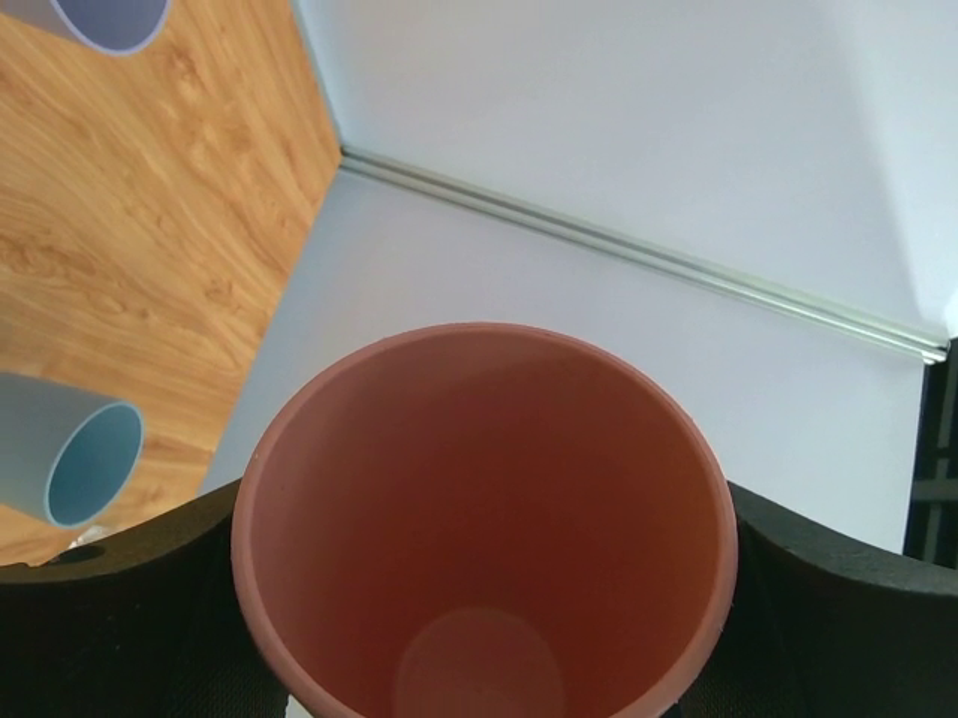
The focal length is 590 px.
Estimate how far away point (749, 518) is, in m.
0.09
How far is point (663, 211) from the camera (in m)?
0.78
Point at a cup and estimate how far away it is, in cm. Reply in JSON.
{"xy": [484, 522], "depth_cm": 14.4}
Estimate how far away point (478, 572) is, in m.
0.15
